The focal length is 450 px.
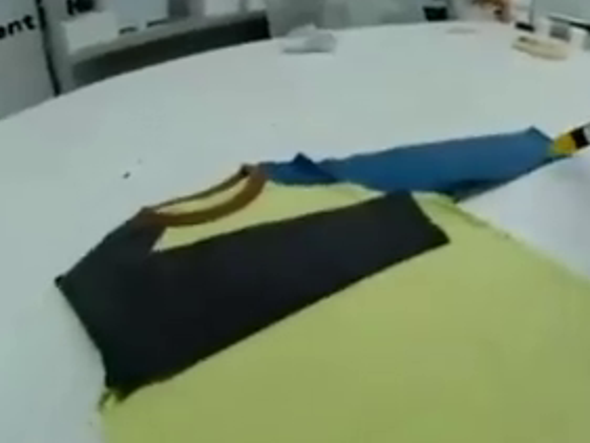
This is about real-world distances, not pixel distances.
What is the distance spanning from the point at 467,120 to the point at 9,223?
25.22 inches

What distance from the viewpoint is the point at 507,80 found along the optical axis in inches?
34.00

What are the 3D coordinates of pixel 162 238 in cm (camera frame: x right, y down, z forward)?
(-12.0, 1.3, 39.3)

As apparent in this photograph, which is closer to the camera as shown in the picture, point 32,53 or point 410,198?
point 410,198

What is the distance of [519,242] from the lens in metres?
0.374

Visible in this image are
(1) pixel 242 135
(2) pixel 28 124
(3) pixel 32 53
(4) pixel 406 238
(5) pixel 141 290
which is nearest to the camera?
(5) pixel 141 290

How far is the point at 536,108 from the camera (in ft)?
2.331

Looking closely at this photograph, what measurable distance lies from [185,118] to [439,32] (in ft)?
3.438

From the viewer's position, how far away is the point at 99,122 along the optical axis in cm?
70.3

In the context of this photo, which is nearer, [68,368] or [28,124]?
[68,368]

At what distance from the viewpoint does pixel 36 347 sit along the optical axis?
290mm

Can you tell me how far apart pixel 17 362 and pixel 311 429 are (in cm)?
22.6

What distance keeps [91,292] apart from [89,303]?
0.013m

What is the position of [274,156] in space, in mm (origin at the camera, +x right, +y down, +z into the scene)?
(-25, -78, 532)

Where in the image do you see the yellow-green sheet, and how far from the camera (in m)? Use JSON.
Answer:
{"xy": [399, 414], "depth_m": 0.238}

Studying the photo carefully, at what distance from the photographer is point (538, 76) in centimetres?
92.7

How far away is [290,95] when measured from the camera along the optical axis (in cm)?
74.0

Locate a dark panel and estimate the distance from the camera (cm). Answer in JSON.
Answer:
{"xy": [234, 278], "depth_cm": 34.1}

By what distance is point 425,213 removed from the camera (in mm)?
408
